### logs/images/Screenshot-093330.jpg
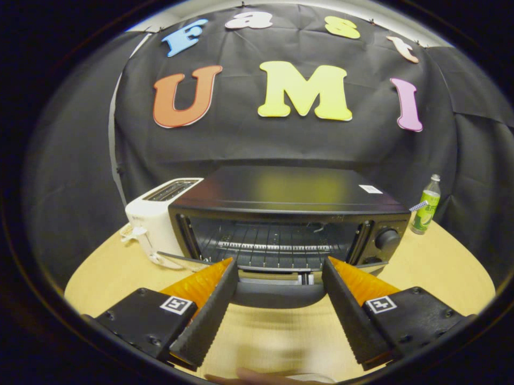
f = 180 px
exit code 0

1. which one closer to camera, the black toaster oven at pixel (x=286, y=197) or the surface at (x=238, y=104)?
black toaster oven at pixel (x=286, y=197)
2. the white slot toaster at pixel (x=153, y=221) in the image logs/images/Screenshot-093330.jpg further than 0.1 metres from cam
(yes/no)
Yes.
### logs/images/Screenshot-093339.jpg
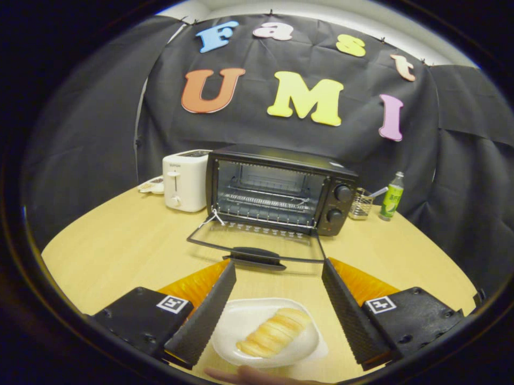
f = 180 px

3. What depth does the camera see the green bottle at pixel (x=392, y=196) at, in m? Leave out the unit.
0.487
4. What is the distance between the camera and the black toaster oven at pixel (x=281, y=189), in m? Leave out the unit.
0.572
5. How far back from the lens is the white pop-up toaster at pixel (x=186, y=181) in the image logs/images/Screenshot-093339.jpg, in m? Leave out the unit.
0.415
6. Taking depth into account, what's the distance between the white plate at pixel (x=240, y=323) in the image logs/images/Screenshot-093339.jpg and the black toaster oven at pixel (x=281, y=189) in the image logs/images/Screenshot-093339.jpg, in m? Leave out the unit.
0.466
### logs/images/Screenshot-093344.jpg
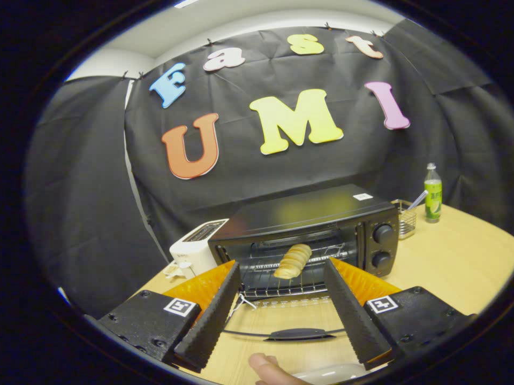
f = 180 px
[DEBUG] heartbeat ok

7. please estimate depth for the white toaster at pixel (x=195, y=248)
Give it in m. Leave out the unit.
0.337
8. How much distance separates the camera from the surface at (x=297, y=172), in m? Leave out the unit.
0.650
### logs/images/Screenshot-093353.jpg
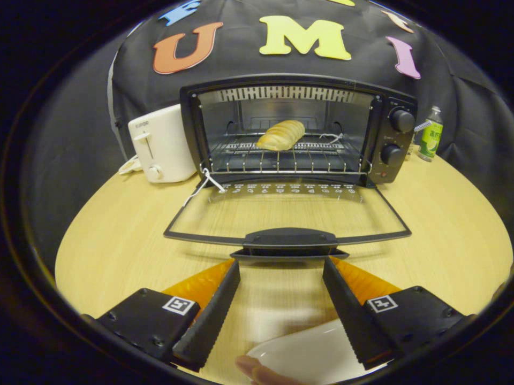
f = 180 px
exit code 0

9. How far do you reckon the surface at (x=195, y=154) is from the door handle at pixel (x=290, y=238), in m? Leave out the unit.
0.190
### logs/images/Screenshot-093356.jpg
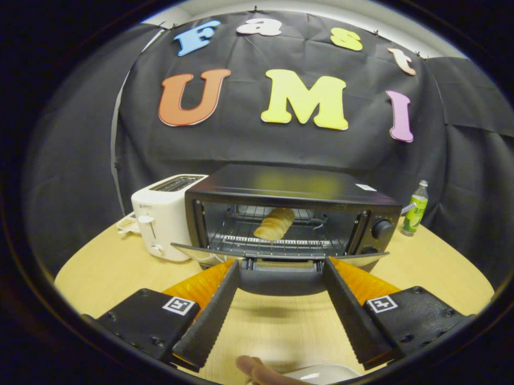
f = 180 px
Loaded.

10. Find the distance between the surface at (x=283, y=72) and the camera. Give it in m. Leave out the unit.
0.568
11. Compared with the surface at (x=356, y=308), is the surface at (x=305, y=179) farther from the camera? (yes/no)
Yes.
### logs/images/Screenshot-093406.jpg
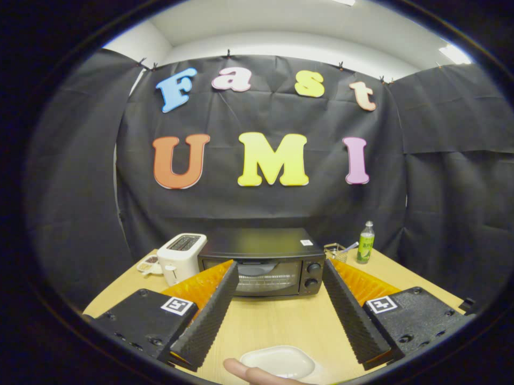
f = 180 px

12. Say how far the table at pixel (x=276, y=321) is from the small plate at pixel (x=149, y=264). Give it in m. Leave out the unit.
0.540
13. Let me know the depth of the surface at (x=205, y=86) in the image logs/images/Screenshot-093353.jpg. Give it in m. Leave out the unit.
0.173
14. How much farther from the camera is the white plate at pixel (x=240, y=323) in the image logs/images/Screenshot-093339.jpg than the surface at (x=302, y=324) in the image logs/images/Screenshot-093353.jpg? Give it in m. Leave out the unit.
0.068
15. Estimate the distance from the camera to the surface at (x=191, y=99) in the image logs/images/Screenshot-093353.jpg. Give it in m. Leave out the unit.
0.188
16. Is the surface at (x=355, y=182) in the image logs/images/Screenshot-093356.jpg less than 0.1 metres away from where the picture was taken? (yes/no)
No.
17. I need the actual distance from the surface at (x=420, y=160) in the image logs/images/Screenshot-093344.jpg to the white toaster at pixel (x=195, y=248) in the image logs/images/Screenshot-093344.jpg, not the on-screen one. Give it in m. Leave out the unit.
0.956
